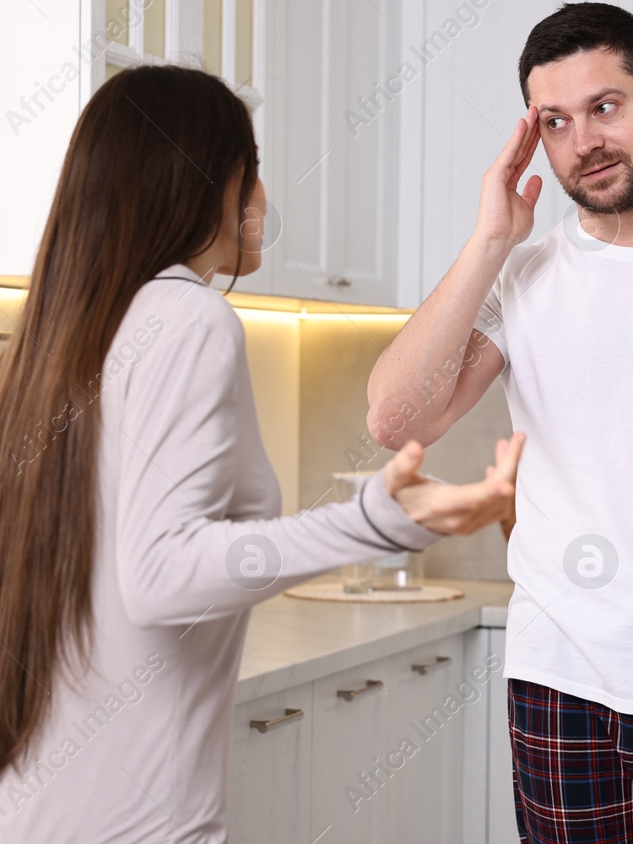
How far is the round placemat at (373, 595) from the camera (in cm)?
270.5
